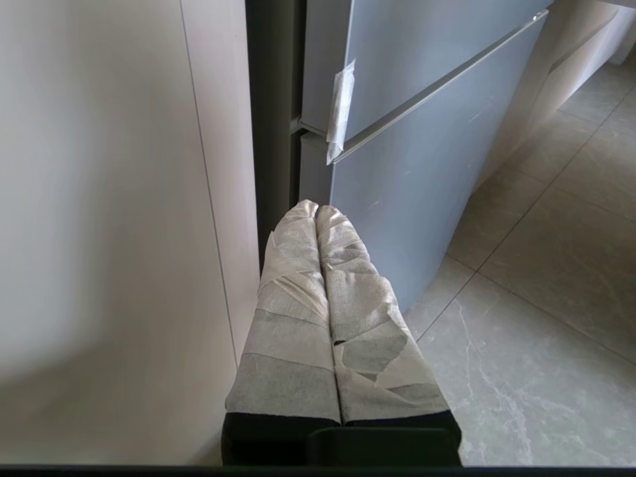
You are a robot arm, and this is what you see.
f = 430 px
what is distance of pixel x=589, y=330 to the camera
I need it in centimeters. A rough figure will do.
Close to 121 centimeters.
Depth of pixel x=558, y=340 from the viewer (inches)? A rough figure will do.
It's 47 inches away.
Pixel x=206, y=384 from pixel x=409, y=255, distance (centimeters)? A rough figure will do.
roughly 47 centimeters
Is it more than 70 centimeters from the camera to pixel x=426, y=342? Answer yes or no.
yes
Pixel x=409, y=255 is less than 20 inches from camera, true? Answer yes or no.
no
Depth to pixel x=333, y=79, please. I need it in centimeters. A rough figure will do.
Around 38 centimeters.
